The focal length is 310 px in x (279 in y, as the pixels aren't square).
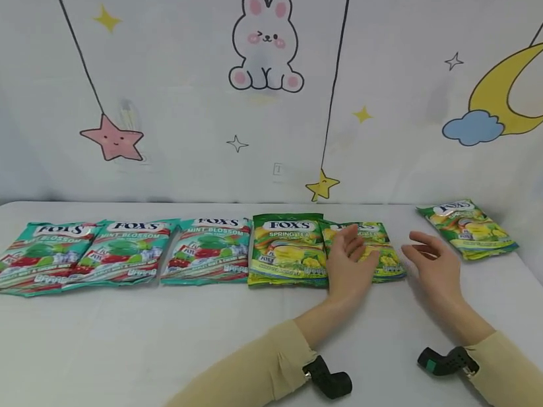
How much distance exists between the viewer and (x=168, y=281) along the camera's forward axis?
19.87 inches

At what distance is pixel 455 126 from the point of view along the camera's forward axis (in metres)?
0.530

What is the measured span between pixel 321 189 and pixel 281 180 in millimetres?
91

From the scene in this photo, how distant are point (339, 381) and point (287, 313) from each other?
12.7 cm

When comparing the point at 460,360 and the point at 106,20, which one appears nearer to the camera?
the point at 460,360

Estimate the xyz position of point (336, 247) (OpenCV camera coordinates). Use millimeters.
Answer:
(100, 75, 465)

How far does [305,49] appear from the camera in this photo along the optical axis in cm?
44.9

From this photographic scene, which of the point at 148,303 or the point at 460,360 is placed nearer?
the point at 460,360

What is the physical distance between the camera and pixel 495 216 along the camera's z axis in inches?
25.78

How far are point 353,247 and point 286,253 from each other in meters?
0.115

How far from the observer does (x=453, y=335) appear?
1.323 ft

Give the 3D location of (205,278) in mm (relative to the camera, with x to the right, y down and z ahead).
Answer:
(-102, 132, 501)

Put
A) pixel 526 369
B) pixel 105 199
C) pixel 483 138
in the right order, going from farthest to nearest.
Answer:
pixel 105 199
pixel 483 138
pixel 526 369

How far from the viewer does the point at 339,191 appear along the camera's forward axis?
2.153ft

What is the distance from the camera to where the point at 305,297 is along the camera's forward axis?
487mm

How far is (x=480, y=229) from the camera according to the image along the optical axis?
560 mm

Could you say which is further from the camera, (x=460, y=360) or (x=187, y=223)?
(x=187, y=223)

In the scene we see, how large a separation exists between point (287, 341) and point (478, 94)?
1.669 ft

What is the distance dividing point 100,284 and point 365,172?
1.657ft

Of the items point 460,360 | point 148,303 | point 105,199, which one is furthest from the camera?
point 105,199

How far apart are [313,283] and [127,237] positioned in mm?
324

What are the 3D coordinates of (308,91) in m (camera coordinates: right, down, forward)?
(0.060, -0.199, 0.498)

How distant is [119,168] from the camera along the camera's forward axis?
2.015 feet
